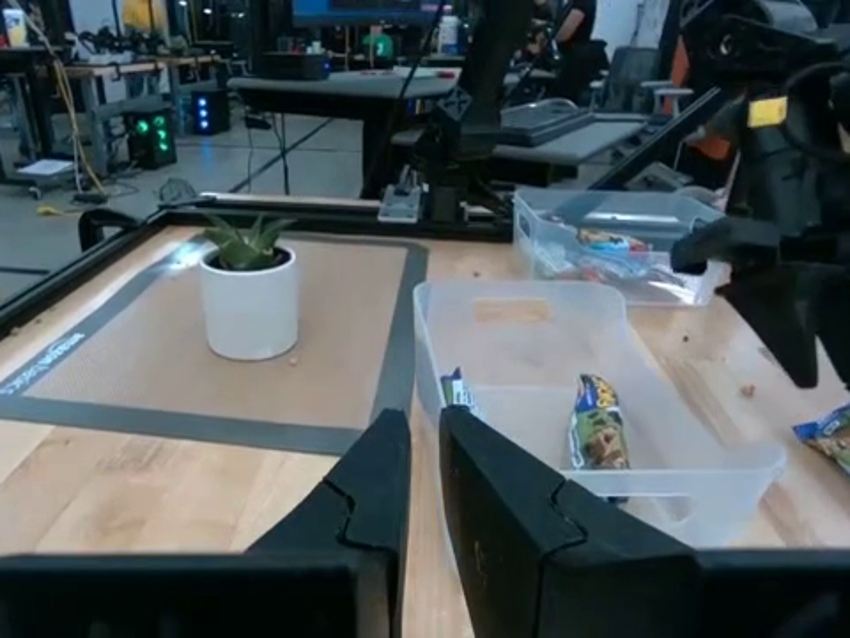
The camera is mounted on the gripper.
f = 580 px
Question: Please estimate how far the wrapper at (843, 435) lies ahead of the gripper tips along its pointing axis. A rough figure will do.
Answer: 8 inches.

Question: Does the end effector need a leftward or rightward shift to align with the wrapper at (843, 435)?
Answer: Right.

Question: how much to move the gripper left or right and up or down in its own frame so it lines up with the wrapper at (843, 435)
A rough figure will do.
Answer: Right 11 inches and down 5 inches.

